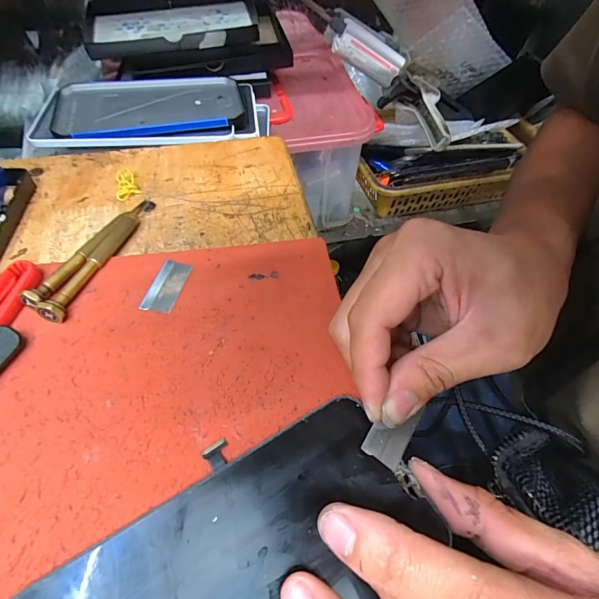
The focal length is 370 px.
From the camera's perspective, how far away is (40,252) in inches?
9.73

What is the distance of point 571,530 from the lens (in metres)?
0.19

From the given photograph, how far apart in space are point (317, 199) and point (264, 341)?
31.9 cm

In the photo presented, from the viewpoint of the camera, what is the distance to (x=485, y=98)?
0.53m

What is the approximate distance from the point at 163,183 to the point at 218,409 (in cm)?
19.9

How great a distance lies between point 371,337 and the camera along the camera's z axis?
0.16 meters

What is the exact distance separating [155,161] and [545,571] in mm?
352

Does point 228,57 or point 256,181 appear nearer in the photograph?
point 256,181

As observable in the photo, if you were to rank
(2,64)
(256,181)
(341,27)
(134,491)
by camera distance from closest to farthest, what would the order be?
(134,491) → (256,181) → (341,27) → (2,64)

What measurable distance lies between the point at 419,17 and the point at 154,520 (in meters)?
0.59

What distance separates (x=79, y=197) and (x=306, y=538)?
0.28 meters

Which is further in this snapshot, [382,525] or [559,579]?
[559,579]

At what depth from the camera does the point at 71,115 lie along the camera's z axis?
35.3 centimetres

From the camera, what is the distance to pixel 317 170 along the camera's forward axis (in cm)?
47.0

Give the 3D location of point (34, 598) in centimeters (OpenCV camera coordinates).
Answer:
(-9.3, 10.6, 13.1)

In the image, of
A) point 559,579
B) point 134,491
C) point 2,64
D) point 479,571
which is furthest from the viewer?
point 2,64

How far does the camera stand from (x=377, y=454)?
16.5 cm

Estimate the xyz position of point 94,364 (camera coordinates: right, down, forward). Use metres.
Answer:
(-0.107, 0.034, 0.194)

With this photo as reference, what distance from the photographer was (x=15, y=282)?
214 mm

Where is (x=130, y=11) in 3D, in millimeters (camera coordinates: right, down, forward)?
(-192, -327, 422)

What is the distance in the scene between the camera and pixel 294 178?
11.95 inches

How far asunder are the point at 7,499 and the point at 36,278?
0.12m
